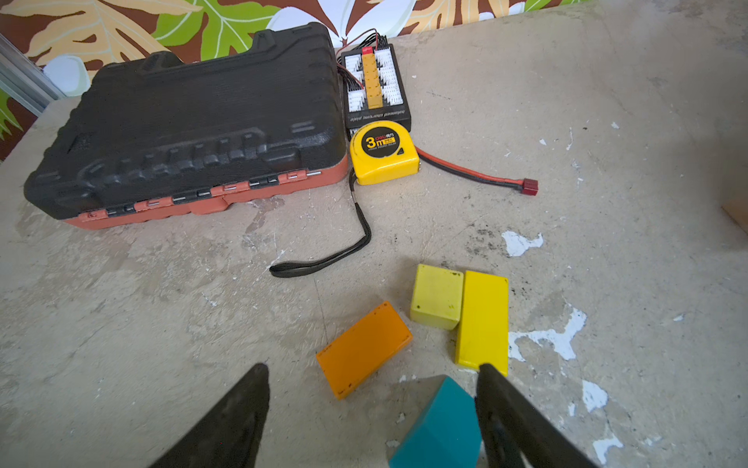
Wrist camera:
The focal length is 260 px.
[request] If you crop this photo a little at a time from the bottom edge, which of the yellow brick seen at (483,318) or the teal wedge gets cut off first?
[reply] the teal wedge
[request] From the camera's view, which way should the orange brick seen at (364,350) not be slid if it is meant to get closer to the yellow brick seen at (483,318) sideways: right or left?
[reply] left
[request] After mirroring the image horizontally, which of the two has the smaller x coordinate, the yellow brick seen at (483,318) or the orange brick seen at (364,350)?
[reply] the yellow brick
